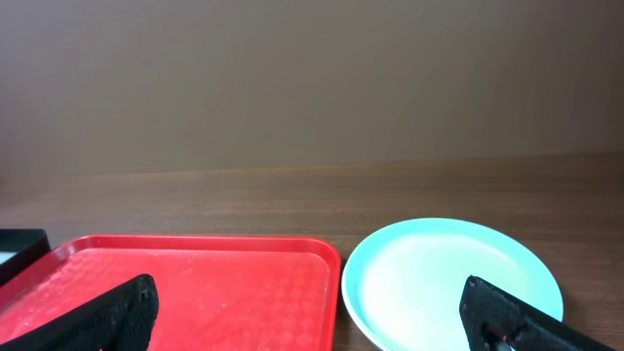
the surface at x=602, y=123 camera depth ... 52.3 centimetres
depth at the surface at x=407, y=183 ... 52.5 centimetres
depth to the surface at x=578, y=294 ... 29.4 centimetres
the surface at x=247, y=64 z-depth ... 57.5 centimetres
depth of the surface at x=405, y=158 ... 60.4 centimetres
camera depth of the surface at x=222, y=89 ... 60.2 centimetres
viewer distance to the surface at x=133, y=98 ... 64.0 centimetres
